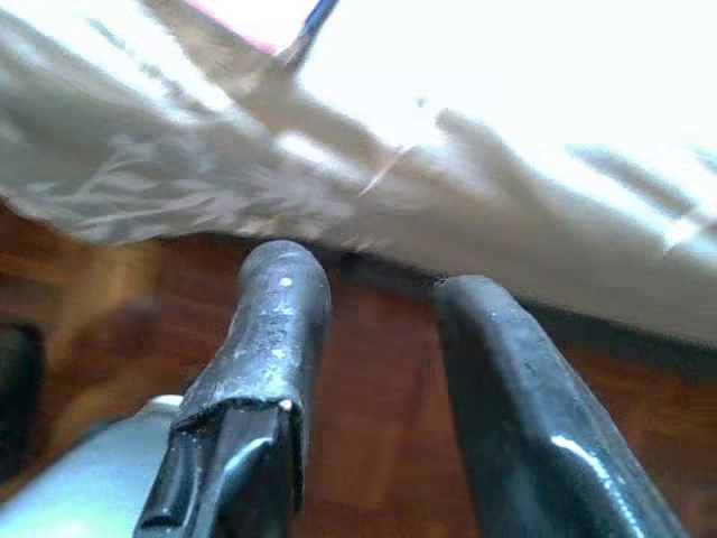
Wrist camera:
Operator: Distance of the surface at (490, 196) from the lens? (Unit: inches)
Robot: 11.9
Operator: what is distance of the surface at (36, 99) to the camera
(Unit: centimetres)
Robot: 26.2
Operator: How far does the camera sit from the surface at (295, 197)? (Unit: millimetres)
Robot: 338
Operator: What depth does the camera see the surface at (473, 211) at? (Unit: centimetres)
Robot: 31.9
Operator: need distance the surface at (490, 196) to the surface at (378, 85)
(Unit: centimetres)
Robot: 10.9
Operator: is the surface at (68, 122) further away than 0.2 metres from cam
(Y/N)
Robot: Y
